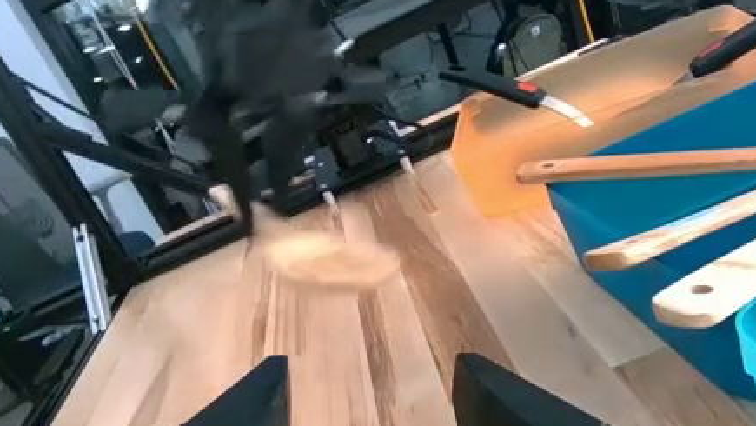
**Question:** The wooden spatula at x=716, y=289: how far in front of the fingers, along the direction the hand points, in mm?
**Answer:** Still 101mm.

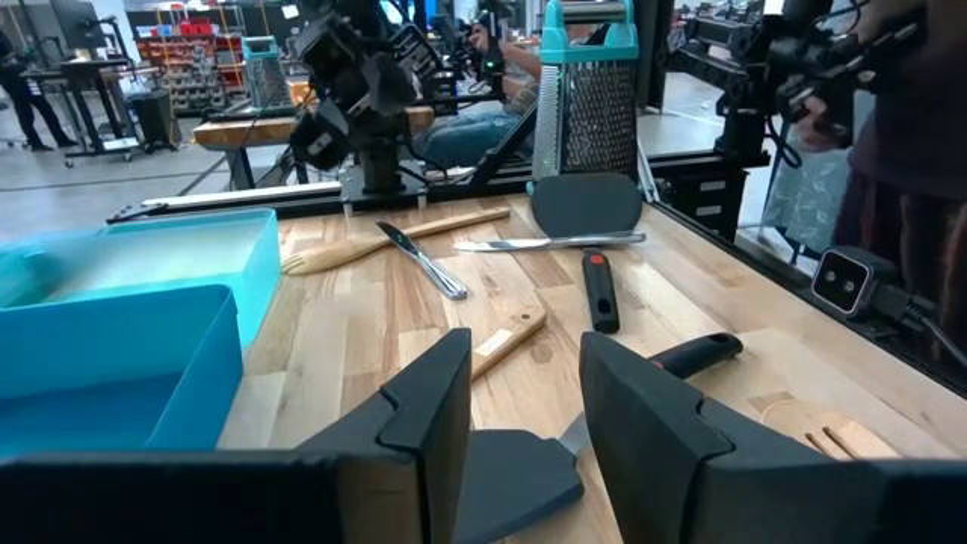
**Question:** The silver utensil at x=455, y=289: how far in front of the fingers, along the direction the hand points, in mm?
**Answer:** Still 359mm.

